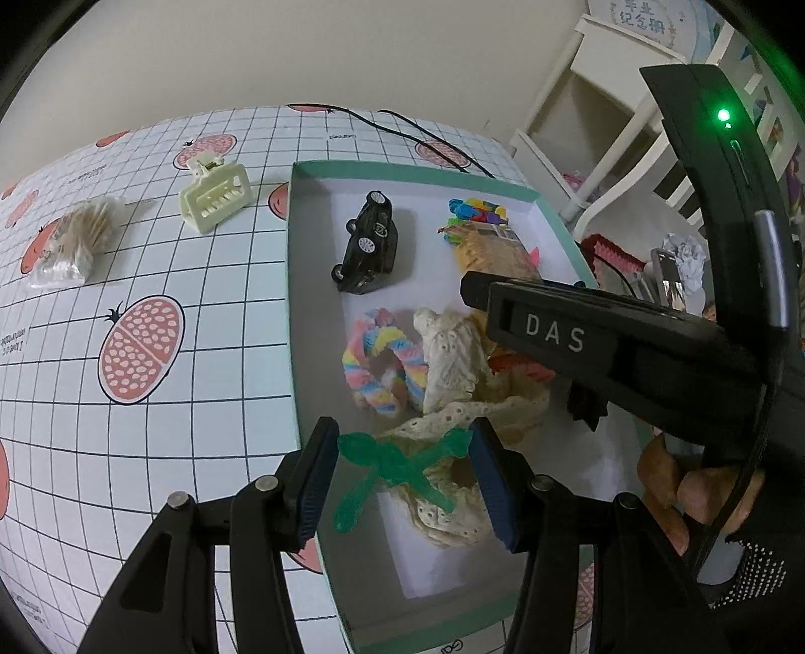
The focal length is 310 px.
Question: Width of the rainbow scrunchie please.
A: 7 centimeters
B: 4 centimeters
C: 14 centimeters
D: 29 centimeters
Answer: B

Question: Depth-wise, the green plastic toy or the black toy car: which comes first?
A: the green plastic toy
B: the black toy car
Answer: A

Question: Give me the range from the camera to the rainbow scrunchie.
A: 14 centimeters
B: 7 centimeters
Answer: A

